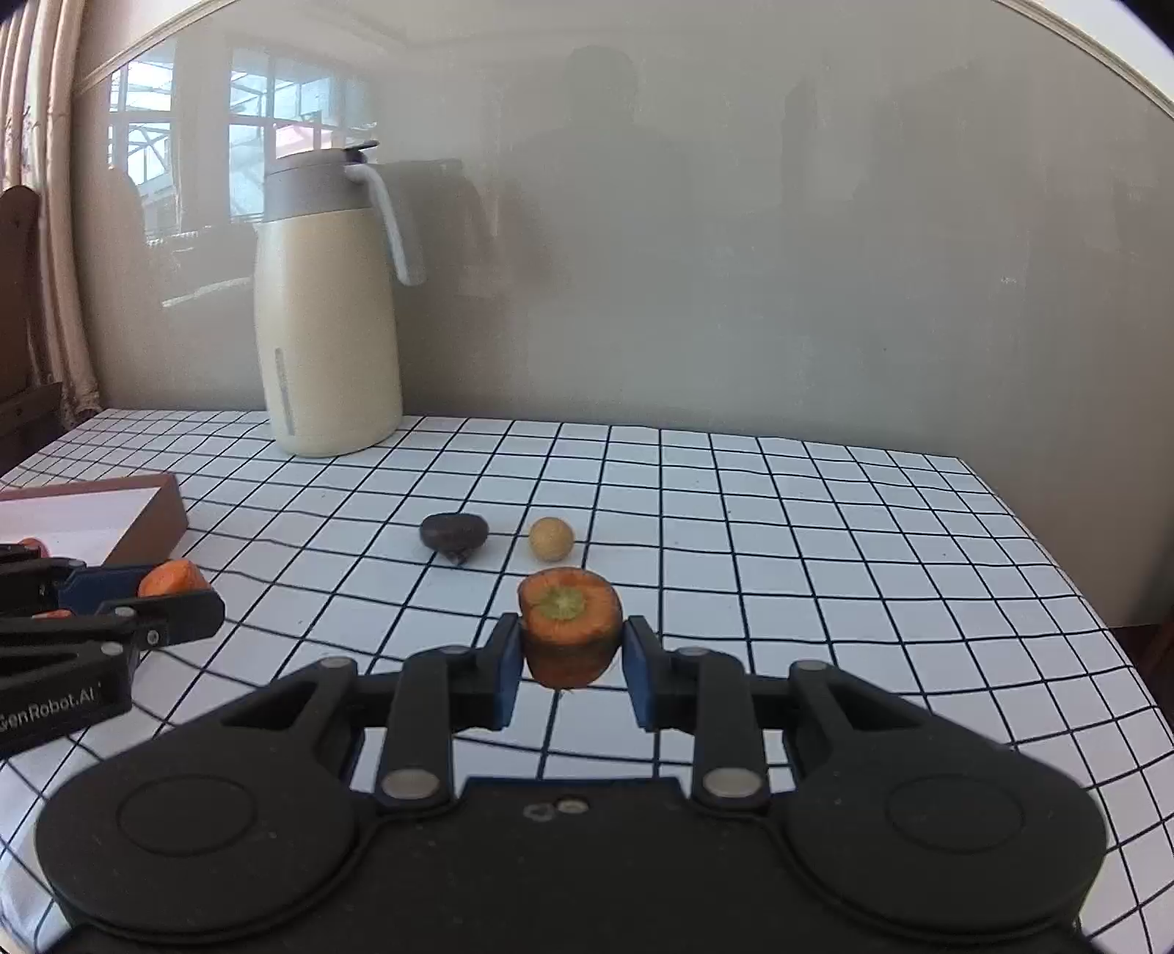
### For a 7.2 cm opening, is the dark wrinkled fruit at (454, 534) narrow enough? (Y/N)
Y

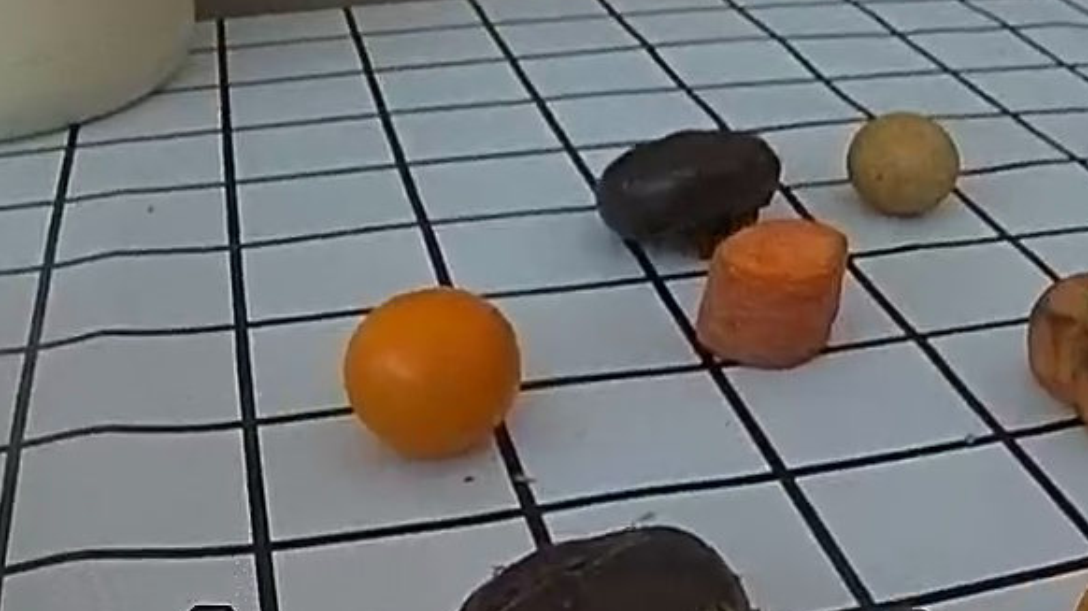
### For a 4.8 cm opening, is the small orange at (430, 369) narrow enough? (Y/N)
Y

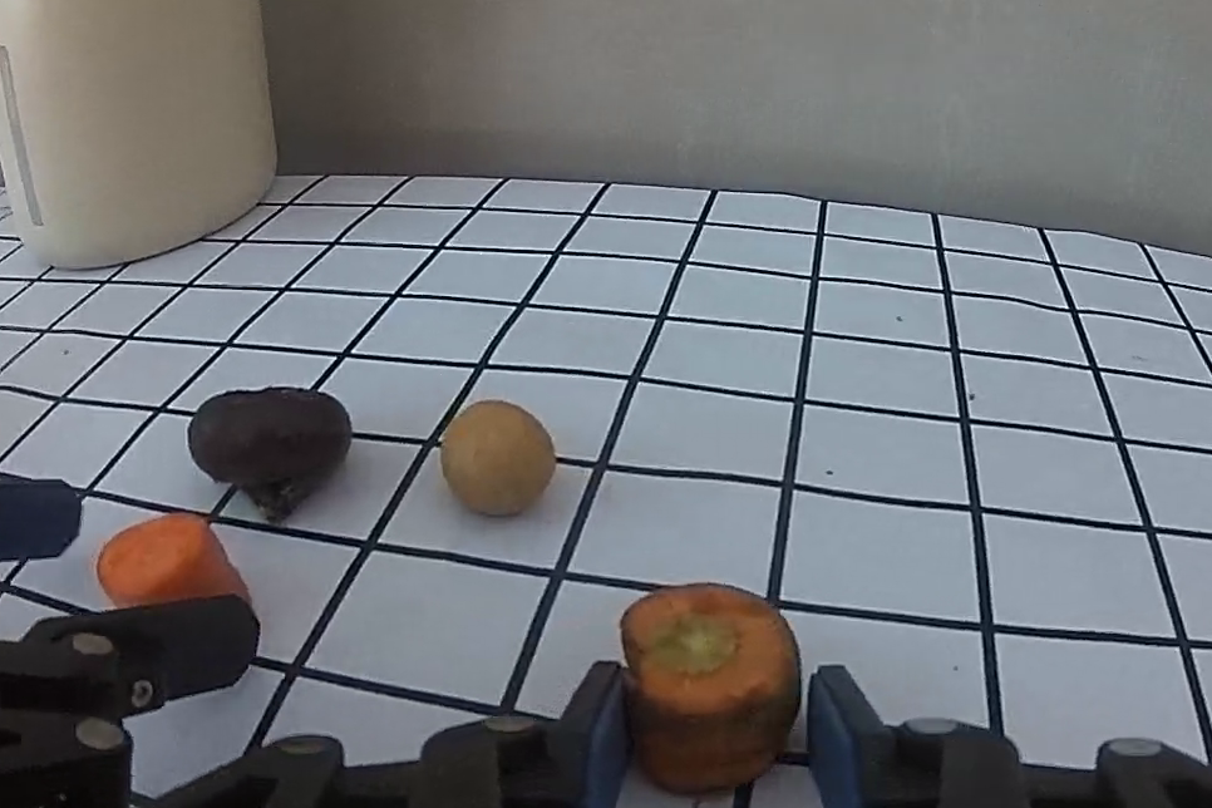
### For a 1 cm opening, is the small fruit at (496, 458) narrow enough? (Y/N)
N

